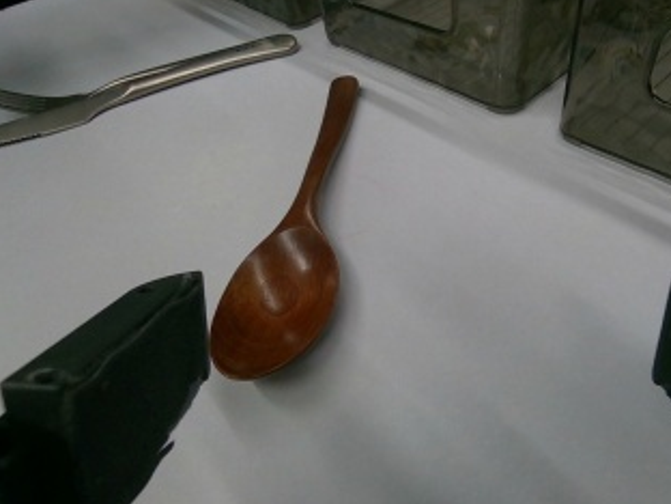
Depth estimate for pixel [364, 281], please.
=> Maybe 6.8 inches.
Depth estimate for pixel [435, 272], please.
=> Maybe 6.6 inches.
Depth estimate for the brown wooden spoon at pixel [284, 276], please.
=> Maybe 6.6 inches.
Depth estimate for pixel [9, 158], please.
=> Maybe 11.1 inches.
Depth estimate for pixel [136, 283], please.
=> Maybe 7.7 inches.
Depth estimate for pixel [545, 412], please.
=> Maybe 5.0 inches.
